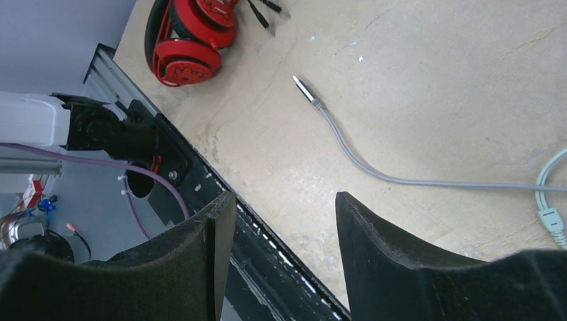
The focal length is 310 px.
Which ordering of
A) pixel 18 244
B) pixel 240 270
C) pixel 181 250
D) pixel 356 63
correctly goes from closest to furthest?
pixel 181 250 → pixel 356 63 → pixel 240 270 → pixel 18 244

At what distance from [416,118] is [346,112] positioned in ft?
0.252

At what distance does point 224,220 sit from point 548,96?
0.288m

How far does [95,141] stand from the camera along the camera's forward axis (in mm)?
415

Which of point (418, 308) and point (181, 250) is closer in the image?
point (418, 308)

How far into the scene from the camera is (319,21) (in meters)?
0.375

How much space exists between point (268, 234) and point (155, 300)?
34.5cm

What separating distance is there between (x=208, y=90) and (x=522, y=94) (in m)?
0.389

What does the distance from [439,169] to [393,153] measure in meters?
0.047

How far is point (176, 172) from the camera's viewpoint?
0.486 metres

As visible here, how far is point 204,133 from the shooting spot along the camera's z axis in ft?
1.559

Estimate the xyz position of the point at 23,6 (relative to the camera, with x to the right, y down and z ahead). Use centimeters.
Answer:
(-45.0, -26.6, 53.9)

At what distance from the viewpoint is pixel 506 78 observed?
26.8 centimetres

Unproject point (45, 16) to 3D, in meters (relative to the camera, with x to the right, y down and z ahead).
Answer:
(-0.436, -0.263, 0.568)

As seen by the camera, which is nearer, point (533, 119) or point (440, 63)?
point (533, 119)

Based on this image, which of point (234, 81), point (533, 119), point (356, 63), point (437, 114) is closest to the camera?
point (533, 119)

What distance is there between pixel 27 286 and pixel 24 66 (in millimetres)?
751

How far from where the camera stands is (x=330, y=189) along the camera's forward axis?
1.166 feet

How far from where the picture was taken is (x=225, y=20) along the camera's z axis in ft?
1.321

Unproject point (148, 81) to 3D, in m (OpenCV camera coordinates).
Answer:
(-0.245, -0.143, 0.562)

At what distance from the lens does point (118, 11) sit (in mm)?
640

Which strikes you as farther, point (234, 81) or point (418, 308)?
point (234, 81)

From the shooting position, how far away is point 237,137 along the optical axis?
17.19 inches
